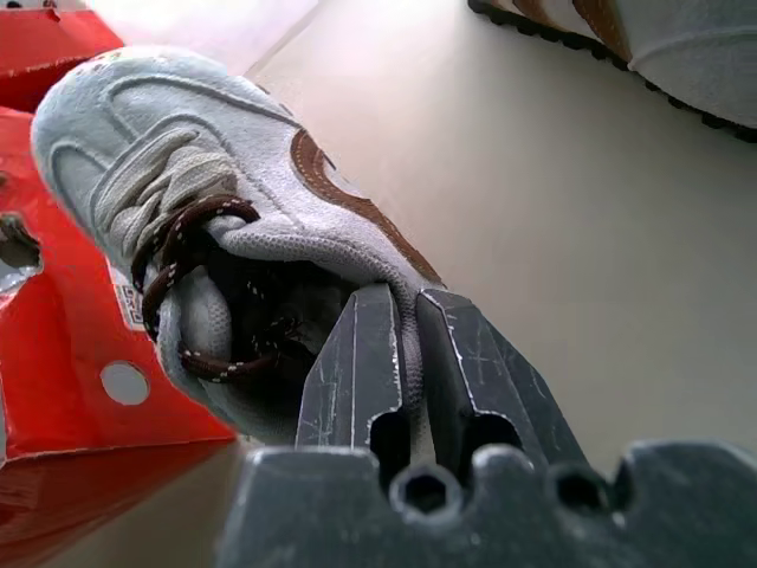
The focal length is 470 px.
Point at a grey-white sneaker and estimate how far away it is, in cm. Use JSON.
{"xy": [193, 178], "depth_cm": 10.7}
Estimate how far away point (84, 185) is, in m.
0.12
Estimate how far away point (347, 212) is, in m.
0.10
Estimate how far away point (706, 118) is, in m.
0.15
